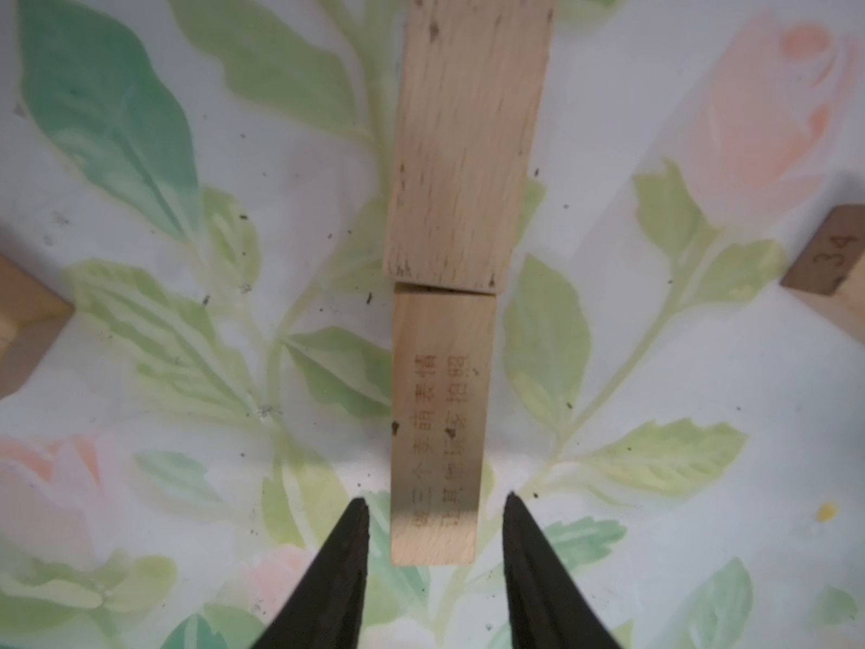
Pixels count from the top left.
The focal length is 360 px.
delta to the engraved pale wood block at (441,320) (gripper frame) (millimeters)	right 1 / up 48 / forward 14
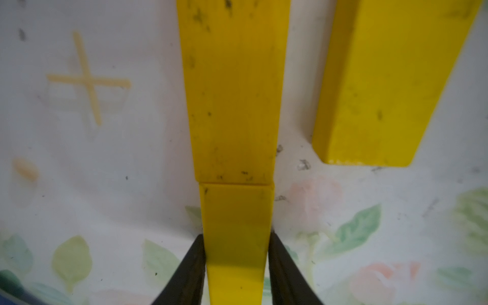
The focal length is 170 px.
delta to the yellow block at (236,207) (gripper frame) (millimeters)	left 1 / up 36 / back 10
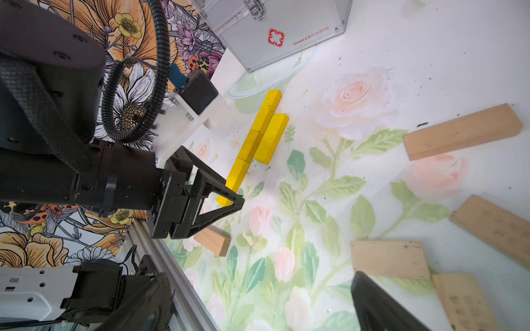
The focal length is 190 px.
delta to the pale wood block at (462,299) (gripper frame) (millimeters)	right 155 / down 57 / forward 26
